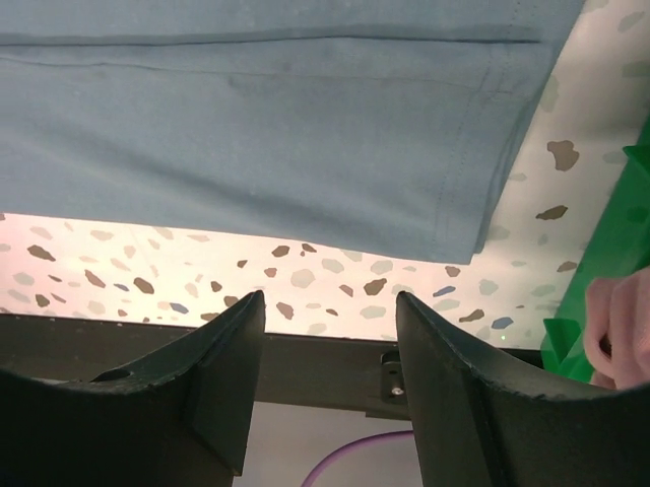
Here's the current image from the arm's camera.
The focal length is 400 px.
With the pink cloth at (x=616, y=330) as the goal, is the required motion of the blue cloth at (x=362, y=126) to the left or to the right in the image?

right

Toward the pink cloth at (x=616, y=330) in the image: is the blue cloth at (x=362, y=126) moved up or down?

down

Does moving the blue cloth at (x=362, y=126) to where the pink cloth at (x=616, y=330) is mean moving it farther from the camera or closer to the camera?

closer

